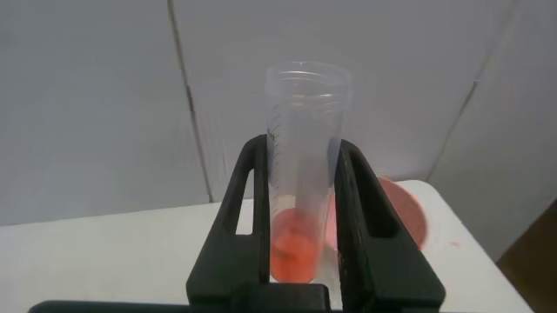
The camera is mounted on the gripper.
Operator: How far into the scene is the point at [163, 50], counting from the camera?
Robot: 30.3cm, roughly.
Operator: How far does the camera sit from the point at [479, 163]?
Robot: Estimated at 52.6cm.
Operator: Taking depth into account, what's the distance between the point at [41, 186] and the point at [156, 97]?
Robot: Roughly 21.9cm in a straight line.
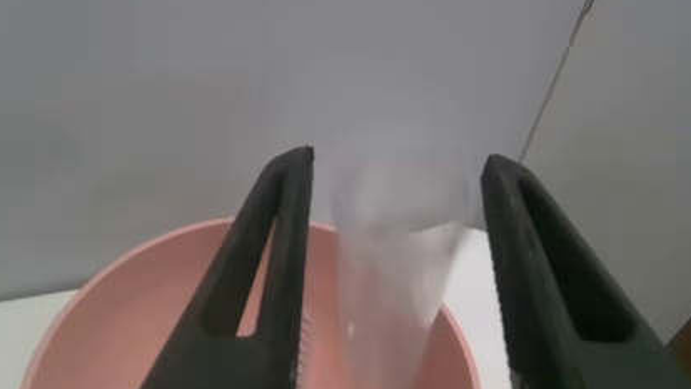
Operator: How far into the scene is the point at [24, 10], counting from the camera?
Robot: 18.9cm, roughly.
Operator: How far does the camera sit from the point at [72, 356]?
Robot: Estimated at 17.9cm.
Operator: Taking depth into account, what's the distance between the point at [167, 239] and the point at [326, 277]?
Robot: Roughly 6.7cm in a straight line.
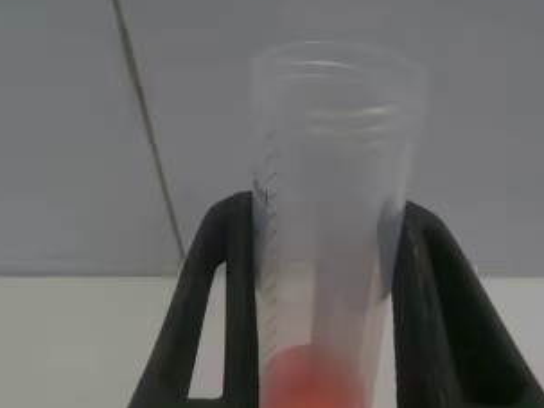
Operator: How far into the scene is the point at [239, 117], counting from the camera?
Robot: 36.7cm, roughly.
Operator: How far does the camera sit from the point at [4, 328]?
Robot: Estimated at 42.1cm.
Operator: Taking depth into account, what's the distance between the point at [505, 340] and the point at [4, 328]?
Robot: Roughly 41.3cm in a straight line.
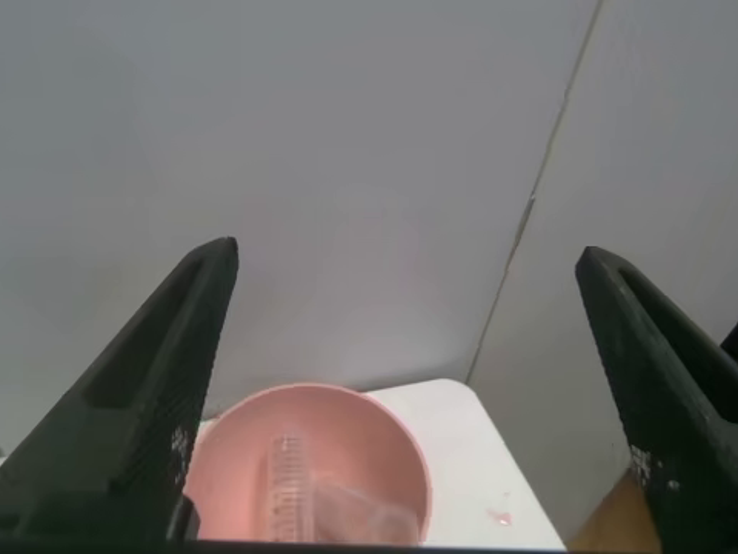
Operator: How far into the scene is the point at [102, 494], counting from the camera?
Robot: 6.4cm, roughly.
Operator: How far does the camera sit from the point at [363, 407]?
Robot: Estimated at 33.9cm.
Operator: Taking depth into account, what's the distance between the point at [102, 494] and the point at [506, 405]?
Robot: Roughly 53.7cm in a straight line.
